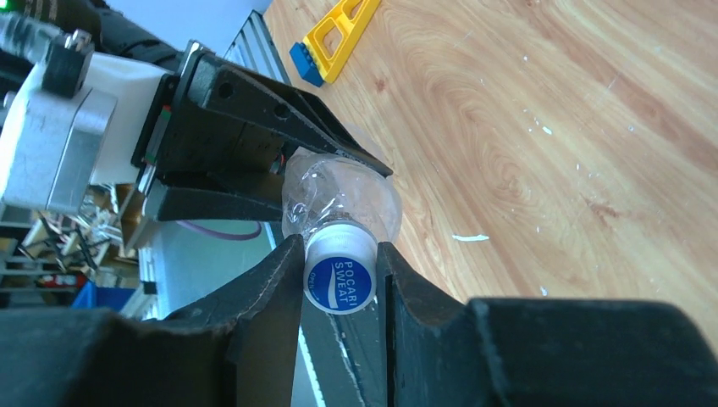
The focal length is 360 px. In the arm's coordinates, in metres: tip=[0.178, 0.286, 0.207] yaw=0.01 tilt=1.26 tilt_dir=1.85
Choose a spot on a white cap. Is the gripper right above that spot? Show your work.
White cap: at (339, 266)
Where the gripper would land: (340, 245)
Offset right in the picture ≈ 0.007 m
Offset up in the picture ≈ -0.009 m
Picture right, in the arm's axes = (cos(yaw), sin(yaw)) = (cos(0.01), sin(0.01)) = (1.000, 0.010)
Picture up, in the arm's axes = (-sin(yaw), cos(yaw)) = (-0.010, 1.000)
Move = offset right · picture right + offset up · picture up = 0.007 · (1.000, 0.010) + (-0.009) · (-0.010, 1.000) = (0.007, -0.009) m
Goal = tip + move = (0.178, 0.286) + (0.007, -0.009) = (0.185, 0.277) m
Length of the move = √(0.007² + (-0.009)²) = 0.011 m
Lined up (within 0.02 m)? 0.011 < 0.02, so yes
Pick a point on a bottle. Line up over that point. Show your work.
Bottle: at (339, 199)
Where the gripper would land: (340, 245)
Offset right in the picture ≈ -0.010 m
Offset up in the picture ≈ 0.024 m
Picture right, in the arm's axes = (cos(yaw), sin(yaw)) = (cos(0.01), sin(0.01)) = (1.000, 0.010)
Picture up, in the arm's axes = (-sin(yaw), cos(yaw)) = (-0.010, 1.000)
Move = offset right · picture right + offset up · picture up = -0.010 · (1.000, 0.010) + 0.024 · (-0.010, 1.000) = (-0.010, 0.024) m
Goal = tip + move = (0.178, 0.286) + (-0.010, 0.024) = (0.168, 0.310) m
Length of the move = √((-0.010)² + 0.024²) = 0.026 m
Lined up before the move (within 0.02 m)? 0.026 ≥ 0.02, so no
